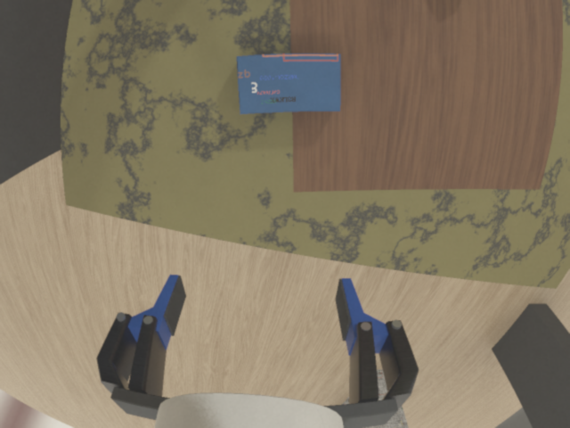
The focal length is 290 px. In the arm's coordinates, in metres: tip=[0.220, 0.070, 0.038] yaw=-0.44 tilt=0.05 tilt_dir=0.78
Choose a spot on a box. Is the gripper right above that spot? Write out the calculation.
Box: at (289, 83)
Spot straight below the gripper: (265, 188)
Gap right in the image ≈ 0.018 m
Gap up in the image ≈ 0.099 m
Image right, in the arm's axes = (cos(yaw), sin(yaw)) = (cos(-0.44), sin(-0.44)) = (0.905, -0.426)
Image up, in the arm's axes = (-sin(yaw), cos(yaw)) = (0.426, 0.905)
Move = gap right × image right + gap up × image up = 0.018 × (0.905, -0.426) + 0.099 × (0.426, 0.905) = (0.058, 0.082) m
New position = tip + move = (0.220, 0.070) + (0.058, 0.082) = (0.278, 0.152) m
Length of the move = √(0.058² + 0.082²) = 0.100 m
Lined up (within 0.02 m)? 0.100 ≥ 0.02, so no
